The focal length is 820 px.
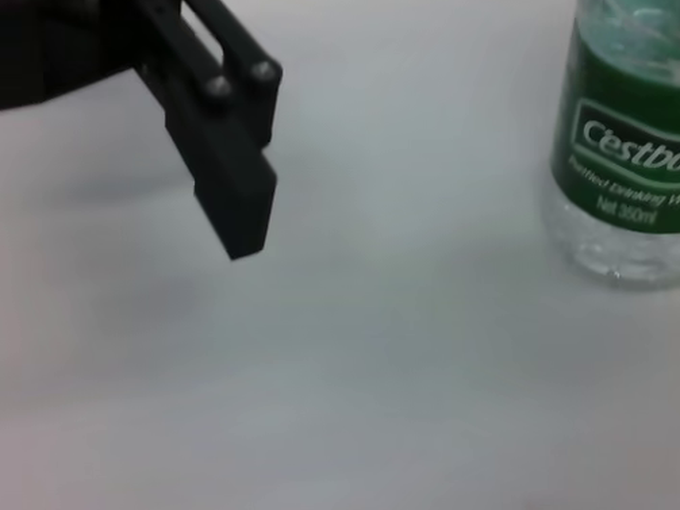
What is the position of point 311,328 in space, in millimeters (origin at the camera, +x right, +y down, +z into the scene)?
(-9, 23, 259)

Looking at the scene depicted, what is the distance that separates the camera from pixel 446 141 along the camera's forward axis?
310mm

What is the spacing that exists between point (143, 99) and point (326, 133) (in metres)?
0.079

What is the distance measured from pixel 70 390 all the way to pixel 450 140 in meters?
0.160

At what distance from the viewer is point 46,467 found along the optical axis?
236mm

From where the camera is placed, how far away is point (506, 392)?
0.239 meters

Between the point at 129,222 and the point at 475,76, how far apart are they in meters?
0.149

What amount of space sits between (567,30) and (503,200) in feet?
0.346

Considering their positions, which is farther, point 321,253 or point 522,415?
point 321,253

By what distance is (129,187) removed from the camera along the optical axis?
0.306 metres

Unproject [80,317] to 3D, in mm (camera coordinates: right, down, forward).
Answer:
(-83, 20, 269)

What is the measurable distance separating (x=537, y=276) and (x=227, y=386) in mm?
105

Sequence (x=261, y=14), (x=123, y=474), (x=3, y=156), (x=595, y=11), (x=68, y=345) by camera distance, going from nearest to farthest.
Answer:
(x=595, y=11), (x=123, y=474), (x=68, y=345), (x=3, y=156), (x=261, y=14)

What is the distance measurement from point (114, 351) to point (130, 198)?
66mm

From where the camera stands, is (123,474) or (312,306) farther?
(312,306)

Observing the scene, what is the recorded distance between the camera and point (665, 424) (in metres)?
0.229

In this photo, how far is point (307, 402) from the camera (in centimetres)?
24.2

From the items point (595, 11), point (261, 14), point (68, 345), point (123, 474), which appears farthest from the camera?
point (261, 14)

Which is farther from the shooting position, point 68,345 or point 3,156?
point 3,156

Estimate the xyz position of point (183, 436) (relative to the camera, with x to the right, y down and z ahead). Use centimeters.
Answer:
(-4.5, 5.2, 23.9)

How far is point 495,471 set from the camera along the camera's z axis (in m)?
0.224

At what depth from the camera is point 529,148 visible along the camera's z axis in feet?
0.998

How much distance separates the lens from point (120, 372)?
0.834ft
